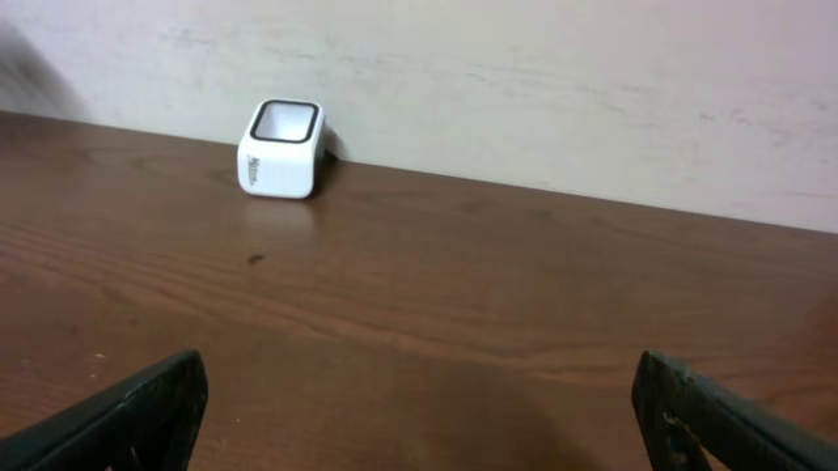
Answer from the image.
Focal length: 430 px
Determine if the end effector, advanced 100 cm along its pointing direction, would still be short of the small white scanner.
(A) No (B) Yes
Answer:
(A) No
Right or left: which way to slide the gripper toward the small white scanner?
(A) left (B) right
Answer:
(A) left
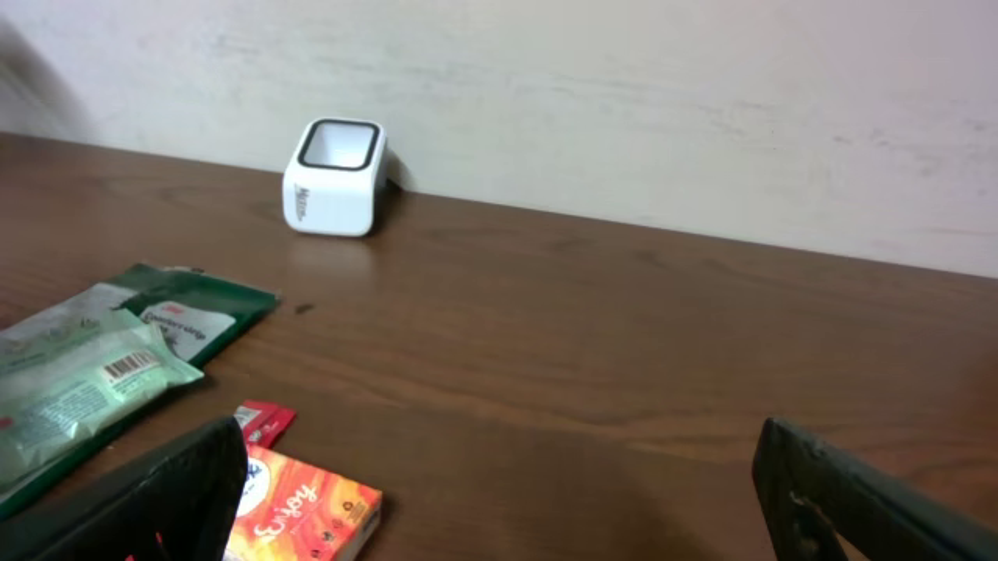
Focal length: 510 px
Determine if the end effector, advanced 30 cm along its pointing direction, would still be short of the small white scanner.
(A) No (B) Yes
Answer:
(B) Yes
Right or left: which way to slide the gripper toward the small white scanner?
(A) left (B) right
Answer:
(A) left
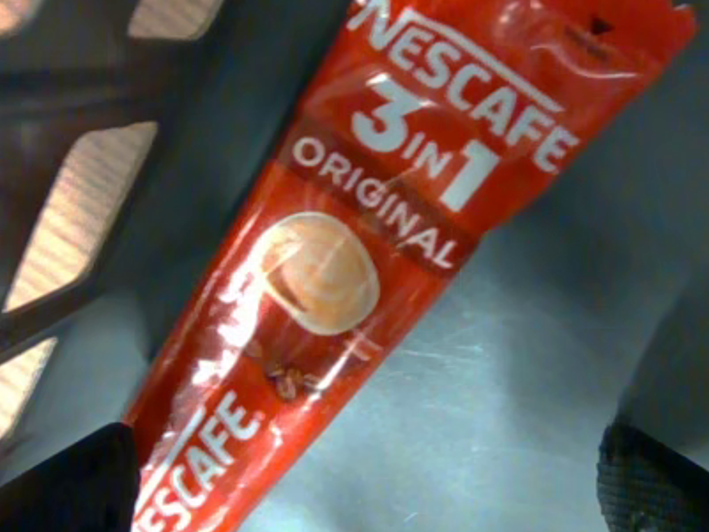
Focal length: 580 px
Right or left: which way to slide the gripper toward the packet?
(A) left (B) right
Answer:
(B) right
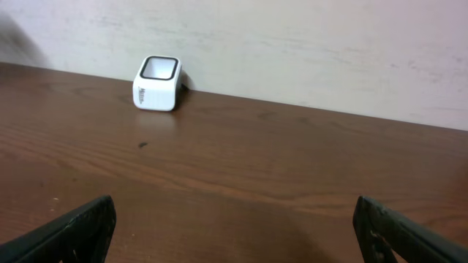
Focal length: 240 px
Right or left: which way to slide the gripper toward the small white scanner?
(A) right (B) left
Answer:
(B) left
